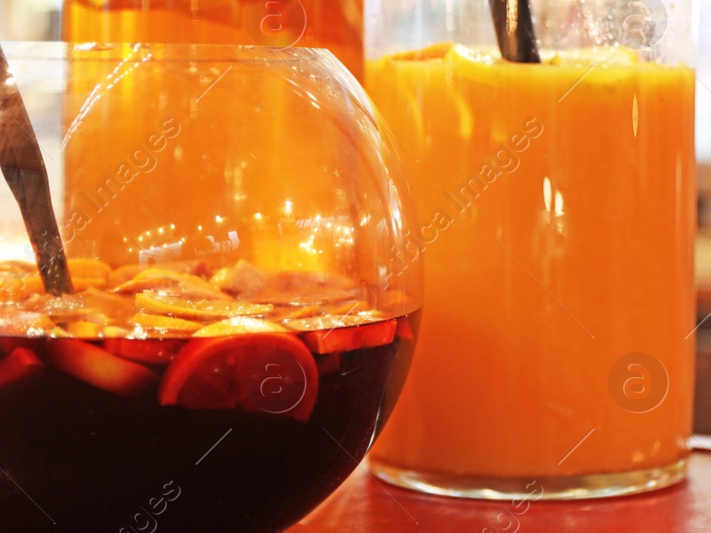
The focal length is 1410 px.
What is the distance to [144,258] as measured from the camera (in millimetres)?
489

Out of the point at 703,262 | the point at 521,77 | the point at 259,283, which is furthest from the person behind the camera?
the point at 703,262

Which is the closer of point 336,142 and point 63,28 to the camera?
point 336,142

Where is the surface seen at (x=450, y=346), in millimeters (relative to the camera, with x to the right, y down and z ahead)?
(44, 37, 646)

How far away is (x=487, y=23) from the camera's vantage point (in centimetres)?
65

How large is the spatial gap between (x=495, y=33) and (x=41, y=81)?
223 mm

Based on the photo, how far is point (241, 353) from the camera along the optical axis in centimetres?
48

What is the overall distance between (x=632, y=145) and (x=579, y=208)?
4 cm

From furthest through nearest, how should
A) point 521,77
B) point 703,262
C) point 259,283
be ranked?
point 703,262
point 521,77
point 259,283

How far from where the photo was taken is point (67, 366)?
477 millimetres

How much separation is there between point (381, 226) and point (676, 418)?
203 mm

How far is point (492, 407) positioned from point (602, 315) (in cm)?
6

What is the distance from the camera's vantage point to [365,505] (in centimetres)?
63

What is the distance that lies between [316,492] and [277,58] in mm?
164

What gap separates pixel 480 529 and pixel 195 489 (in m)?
0.13

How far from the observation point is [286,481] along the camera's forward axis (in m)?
0.52

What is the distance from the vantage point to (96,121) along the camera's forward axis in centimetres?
50

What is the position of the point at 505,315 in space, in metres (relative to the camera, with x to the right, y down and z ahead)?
(0.07, 0.02, 0.63)

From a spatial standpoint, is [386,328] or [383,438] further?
[383,438]

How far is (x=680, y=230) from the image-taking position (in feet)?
2.16

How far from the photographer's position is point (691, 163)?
2.19 feet

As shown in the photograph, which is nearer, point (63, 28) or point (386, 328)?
point (386, 328)

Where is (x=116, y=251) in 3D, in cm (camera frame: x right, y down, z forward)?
(-8, -1, 50)
